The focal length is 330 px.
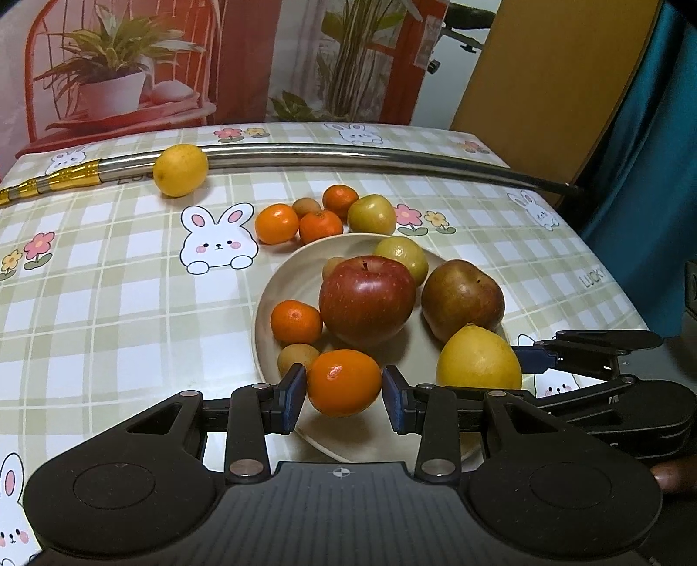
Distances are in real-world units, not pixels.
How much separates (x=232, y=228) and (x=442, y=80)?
0.98 m

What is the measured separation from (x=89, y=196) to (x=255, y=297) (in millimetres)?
252

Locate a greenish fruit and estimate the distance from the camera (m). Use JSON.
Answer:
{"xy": [371, 214], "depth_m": 0.284}

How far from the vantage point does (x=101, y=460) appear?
1.96 inches

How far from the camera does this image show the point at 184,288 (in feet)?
0.78

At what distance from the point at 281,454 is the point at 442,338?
0.14m

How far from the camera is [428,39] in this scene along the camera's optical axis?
1.910ft

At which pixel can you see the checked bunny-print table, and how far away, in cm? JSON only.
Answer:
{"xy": [109, 305], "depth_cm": 21.1}

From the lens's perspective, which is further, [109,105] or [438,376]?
[109,105]

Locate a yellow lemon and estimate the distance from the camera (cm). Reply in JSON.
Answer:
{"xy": [181, 170], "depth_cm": 27.1}

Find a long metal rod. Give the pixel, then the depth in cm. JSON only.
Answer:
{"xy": [349, 155], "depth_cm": 38.0}

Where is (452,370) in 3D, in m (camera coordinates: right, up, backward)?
(0.066, -0.045, -0.182)

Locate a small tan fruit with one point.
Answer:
(297,357)

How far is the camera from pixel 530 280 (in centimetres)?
33.8

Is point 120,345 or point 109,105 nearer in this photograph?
point 120,345

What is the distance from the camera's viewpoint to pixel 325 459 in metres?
0.18

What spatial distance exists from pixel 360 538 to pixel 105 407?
0.20 m

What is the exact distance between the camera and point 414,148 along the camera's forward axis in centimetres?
48.6

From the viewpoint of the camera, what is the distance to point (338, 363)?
14.8 centimetres

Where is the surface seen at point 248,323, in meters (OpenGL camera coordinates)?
(-0.068, -0.021, -0.232)

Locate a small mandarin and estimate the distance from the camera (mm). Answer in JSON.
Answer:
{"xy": [296, 321], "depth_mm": 198}

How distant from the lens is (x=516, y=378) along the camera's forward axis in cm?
17.0

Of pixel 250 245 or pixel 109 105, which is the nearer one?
pixel 250 245
